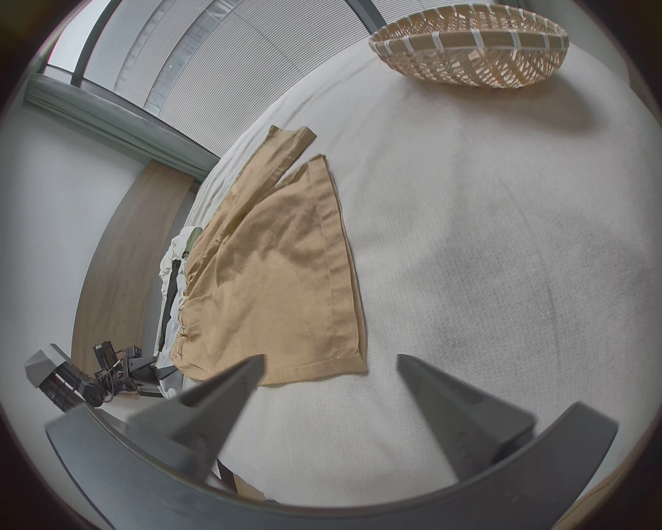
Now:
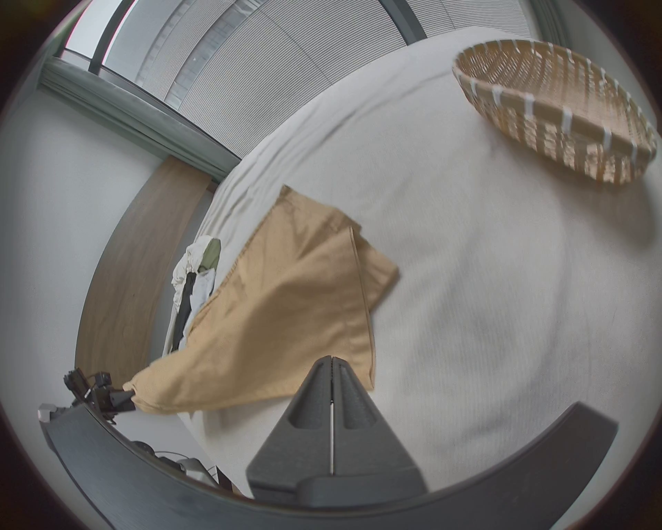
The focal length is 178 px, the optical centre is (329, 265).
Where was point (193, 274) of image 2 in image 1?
[178, 261]
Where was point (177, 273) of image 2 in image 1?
[163, 265]
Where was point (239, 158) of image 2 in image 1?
[219, 157]
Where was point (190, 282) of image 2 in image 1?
[175, 268]
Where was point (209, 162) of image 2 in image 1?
[190, 163]
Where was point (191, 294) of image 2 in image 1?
[177, 277]
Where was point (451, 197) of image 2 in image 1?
[368, 133]
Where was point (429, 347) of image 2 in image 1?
[346, 235]
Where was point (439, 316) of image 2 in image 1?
[353, 210]
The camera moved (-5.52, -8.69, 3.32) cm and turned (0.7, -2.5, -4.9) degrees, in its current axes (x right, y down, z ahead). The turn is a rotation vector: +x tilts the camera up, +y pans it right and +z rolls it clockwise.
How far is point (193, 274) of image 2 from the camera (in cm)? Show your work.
In image 1: (178, 261)
Lens distortion: too large to triangulate
Depth: about 50.8 cm
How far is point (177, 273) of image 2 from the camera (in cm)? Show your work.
In image 1: (163, 265)
Lens distortion: too large to triangulate
Depth: about 56.4 cm
